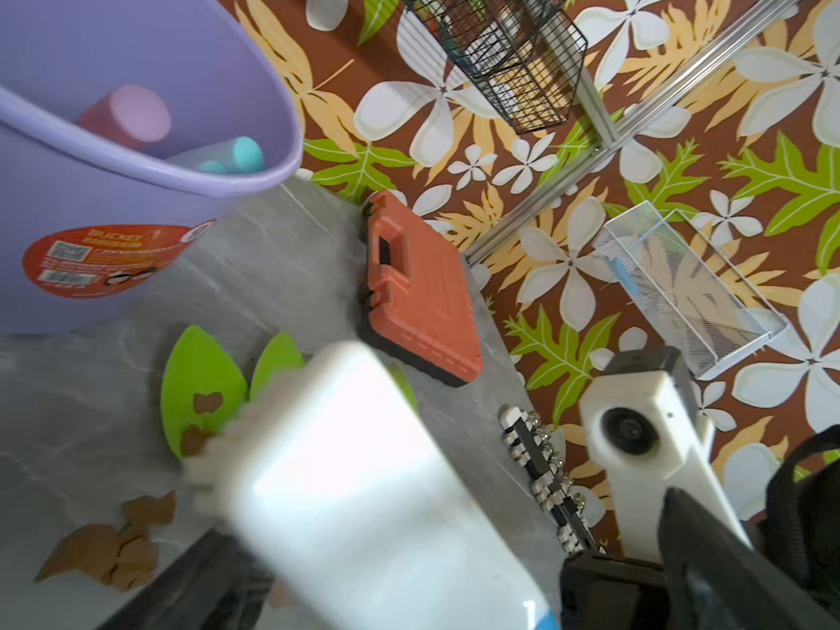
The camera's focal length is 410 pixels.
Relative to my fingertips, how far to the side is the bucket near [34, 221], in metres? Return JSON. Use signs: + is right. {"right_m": -0.196}
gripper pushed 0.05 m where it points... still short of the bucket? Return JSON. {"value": true}
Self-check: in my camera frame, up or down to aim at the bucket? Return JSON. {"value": "up"}
